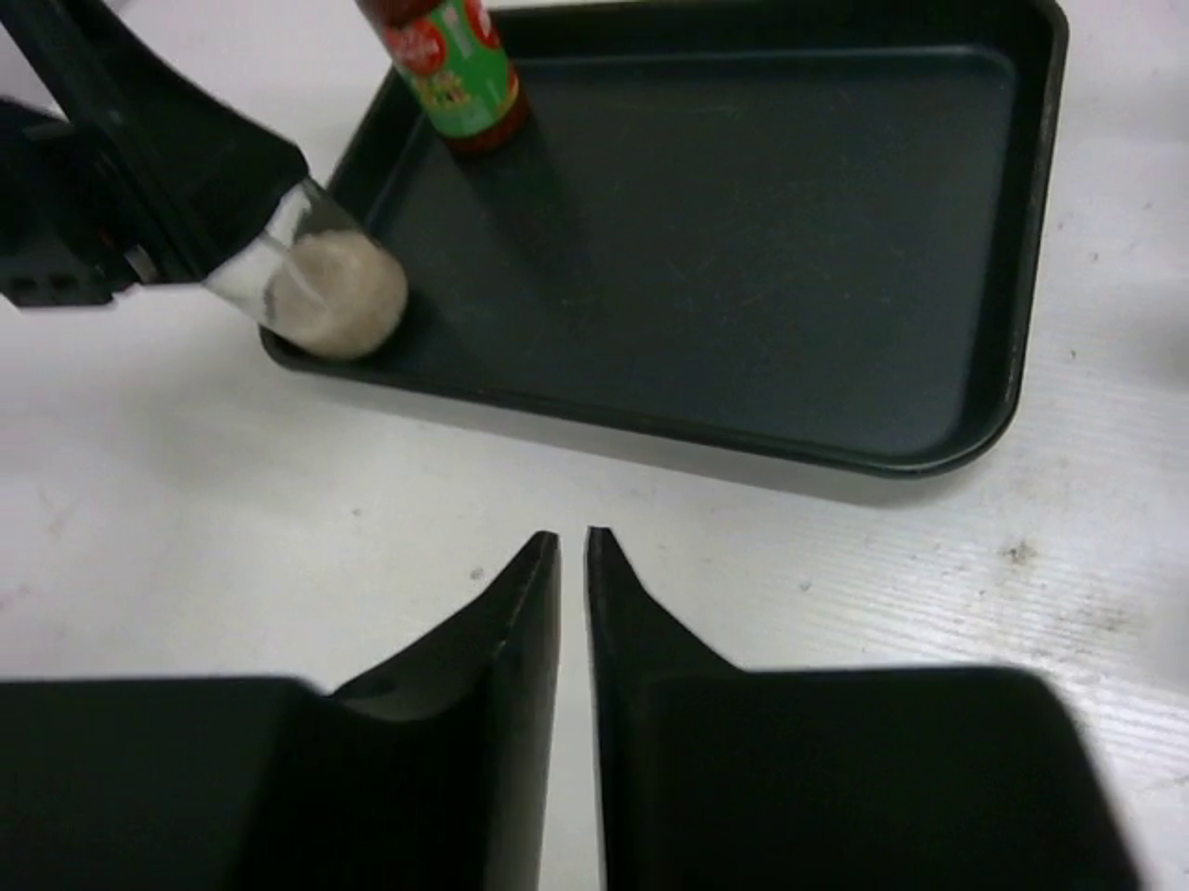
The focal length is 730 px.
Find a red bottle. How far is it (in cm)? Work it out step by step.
Position in the image: (452, 60)
Opposite edges: (409, 85), (495, 33)
Apparent span = sqrt((495 - 409)**2 + (85 - 33)**2) = 100 px
Physical span ~ 4.9 cm
Distance = focal length * physical span / apparent span = 730 * 4.9 / 100 = 35.8 cm
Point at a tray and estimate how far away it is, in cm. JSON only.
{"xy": [753, 236], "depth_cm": 32.6}
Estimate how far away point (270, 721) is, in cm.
3.2
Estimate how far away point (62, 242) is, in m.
0.218
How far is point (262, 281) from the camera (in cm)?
29.7
